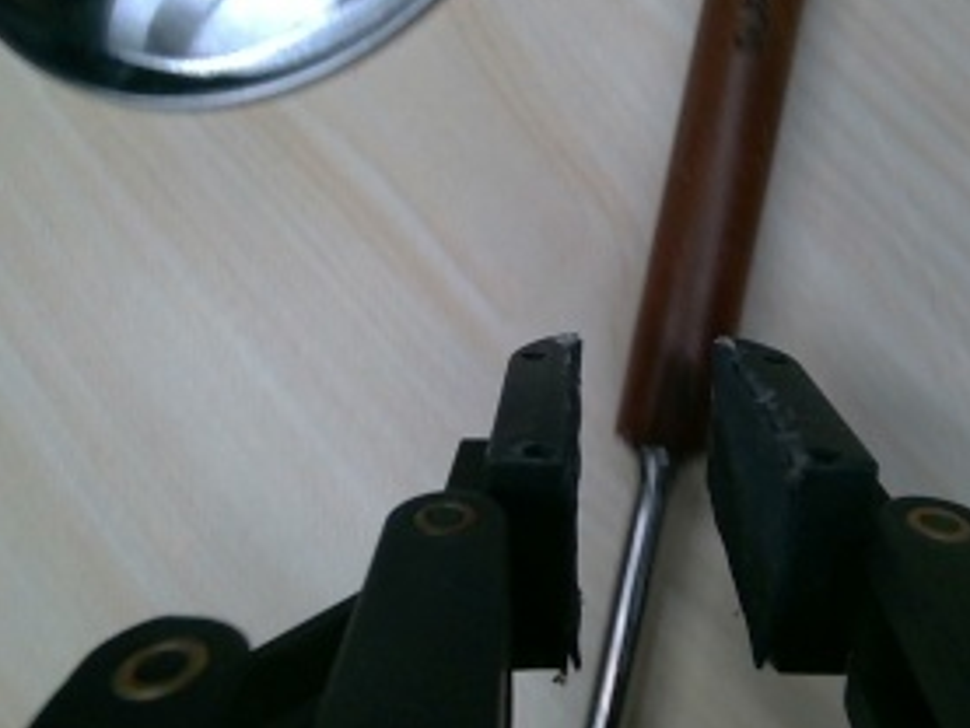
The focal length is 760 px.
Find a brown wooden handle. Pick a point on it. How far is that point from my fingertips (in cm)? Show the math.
Where the fingertips would meet: at (629, 383), depth ≈ 11.2 cm
Brown wooden handle: at (702, 250), depth ≈ 13.5 cm
Ahead = object depth − fingertip depth = 13.5 − 11.2 = 2.3 cm
Right of the fingertips ≈ 1.5 cm
Down from the fingertips ≈ -2.2 cm
Distance = √(ahead² + right² + down²) = √(2.3² + 1.5² + (-2.2)²) = 3.5 cm
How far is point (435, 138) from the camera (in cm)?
15.4
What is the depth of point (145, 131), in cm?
16.4
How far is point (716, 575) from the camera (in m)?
0.14
